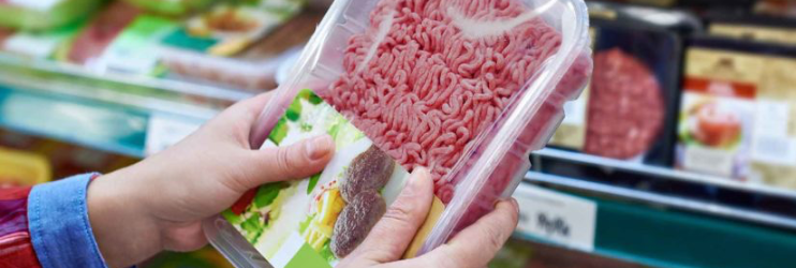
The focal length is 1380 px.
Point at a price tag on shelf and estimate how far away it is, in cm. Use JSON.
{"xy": [557, 217], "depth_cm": 126.6}
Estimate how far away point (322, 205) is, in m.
0.993
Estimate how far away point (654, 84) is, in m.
1.297
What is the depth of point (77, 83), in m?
1.532
